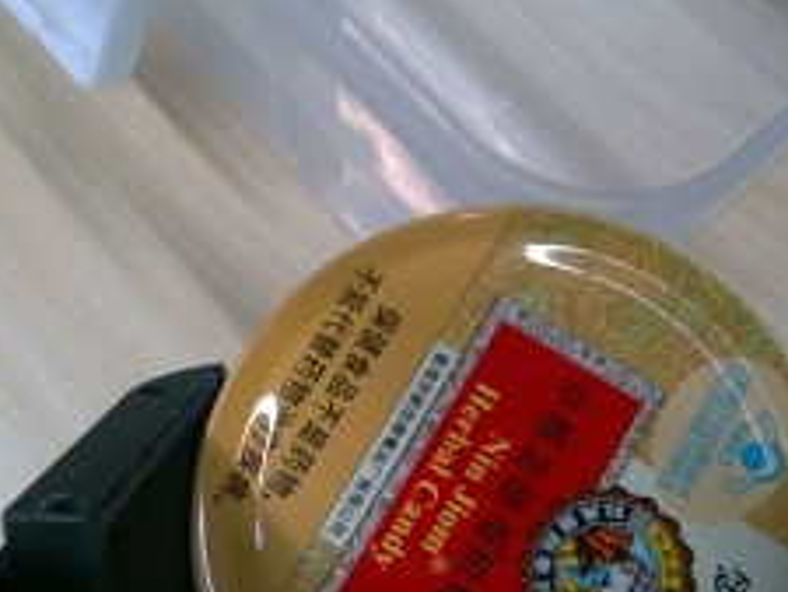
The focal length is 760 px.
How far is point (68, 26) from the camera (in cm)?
19.0
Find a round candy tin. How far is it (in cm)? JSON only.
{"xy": [520, 506], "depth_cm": 7.7}
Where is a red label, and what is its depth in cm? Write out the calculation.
Location: (534, 425)
Edge pixels: (414, 464), (531, 534)
Apparent size = √((531 - 414)² + (534 - 464)²) = 136 px
True size ≈ 1.4 cm
Distance = focal length × true size / apparent size = 760 × 1.4 / 136 = 7.8 cm
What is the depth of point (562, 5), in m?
0.270
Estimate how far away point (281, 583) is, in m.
0.076
